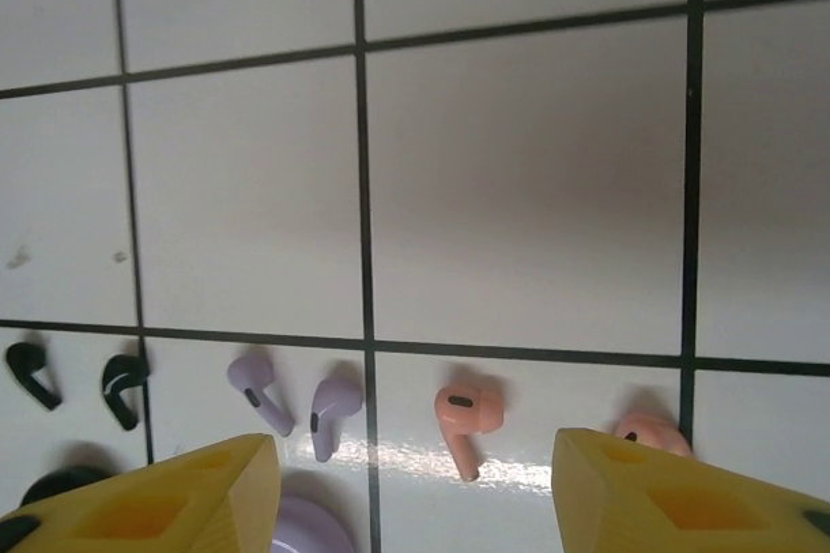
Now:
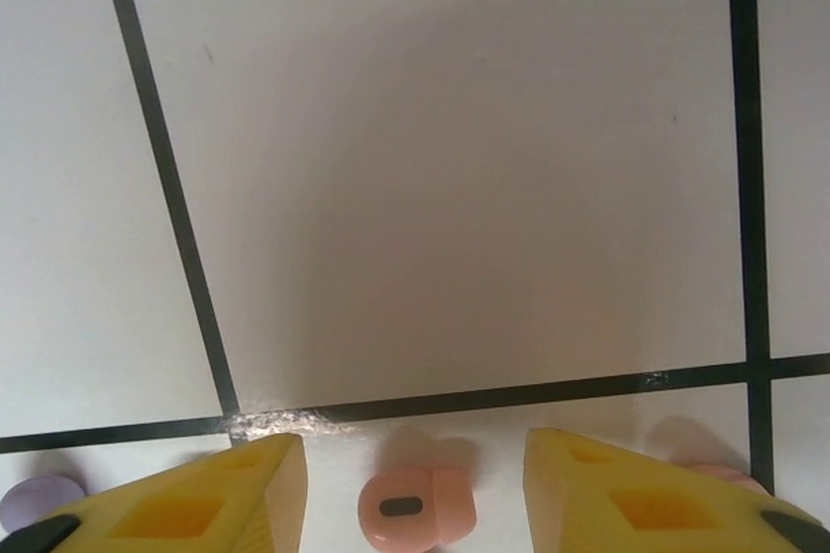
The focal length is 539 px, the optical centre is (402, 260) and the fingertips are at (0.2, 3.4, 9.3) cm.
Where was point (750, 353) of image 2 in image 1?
[683, 350]
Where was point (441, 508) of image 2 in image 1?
[483, 409]
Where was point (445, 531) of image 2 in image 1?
[484, 424]
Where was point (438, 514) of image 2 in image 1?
[481, 412]
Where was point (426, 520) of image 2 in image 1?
[474, 414]
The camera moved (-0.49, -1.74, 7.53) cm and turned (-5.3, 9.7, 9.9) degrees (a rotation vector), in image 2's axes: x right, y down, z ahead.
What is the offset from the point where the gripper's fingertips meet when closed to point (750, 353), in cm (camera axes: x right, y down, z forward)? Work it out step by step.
In image 1: (683, 350)
Lens distortion: small
Corrected for the turn = (683, 350) rotated by (5.3, -9.7, -9.9) degrees = (580, 257)
Shift in x = 580 − 750 = -170 px
Pixels from centre = 580 − 402 = 178 px
Depth = (focal length × move right − pixels from centre × move ahead) ÷ shift = (539 × (-0.49) − 178 × 7.53) ÷ (-170) = (-264.11 − 1340.34) ÷ (-170) = -1604.45 ÷ (-170) = 9.4 cm
Right of the camera = (x − centre x) × depth ÷ focal length = (750 − 402) × 9.4 ÷ 539 = 6.1 cm
Down from the camera = (y − centre y) × depth ÷ focal length = (353 − 260) × 9.4 ÷ 539 = 1.6 cm
From the fingertips = (right, down, depth) − fingertips = (6.1, 1.6, 9.4) − (0.2, 3.4, 9.3) = (5.9, -1.8, 0.1) cm
If I closed now, would that point be between the fingertips? no
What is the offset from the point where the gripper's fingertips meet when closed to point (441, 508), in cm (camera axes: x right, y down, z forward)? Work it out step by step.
In image 1: (483, 409)
Lens distortion: small
Corrected for the turn = (483, 409) rotated by (5.3, -9.7, -9.9) degrees = (410, 347)
Shift in y = 347 − 508 = -161 px
Pixels from centre = 347 − 260 = 87 px
Depth = (focal length × move down − pixels from centre × move ahead) ÷ shift = (539 × (-1.74) − 87 × 7.53) ÷ (-161) = (-937.86 − 655.11) ÷ (-161) = -1592.97 ÷ (-161) = 9.9 cm
Right of the camera = (x − centre x) × depth ÷ focal length = (441 − 402) × 9.9 ÷ 539 = 0.7 cm
Down from the camera = (y − centre y) × depth ÷ focal length = (508 − 260) × 9.9 ÷ 539 = 4.6 cm
From the fingertips = (right, down, depth) − fingertips = (0.7, 4.6, 9.9) − (0.2, 3.4, 9.3) = (0.5, 1.2, 0.6) cm
If I closed now, would that point be between the fingertips? maybe
